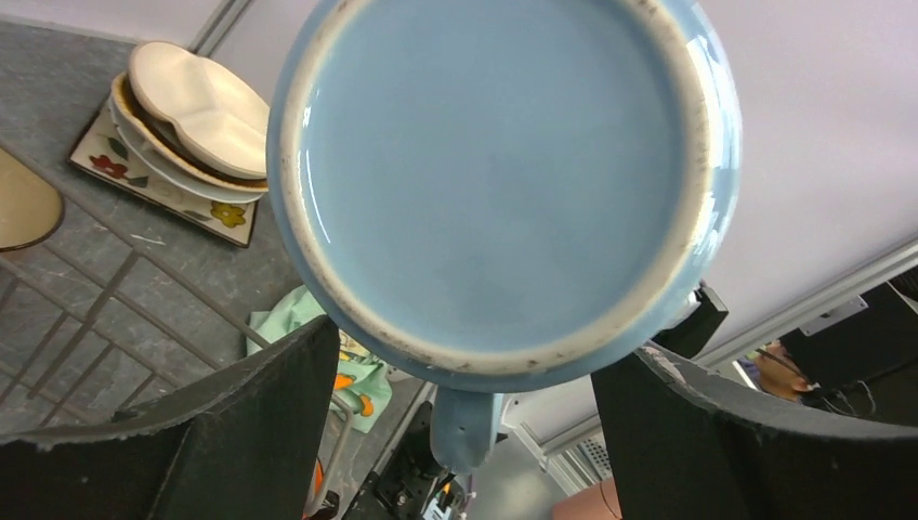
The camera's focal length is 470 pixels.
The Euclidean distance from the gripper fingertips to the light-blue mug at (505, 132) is 2.8 inches.
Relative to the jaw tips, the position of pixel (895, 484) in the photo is lower.
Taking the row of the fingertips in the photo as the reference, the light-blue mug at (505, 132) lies above it.
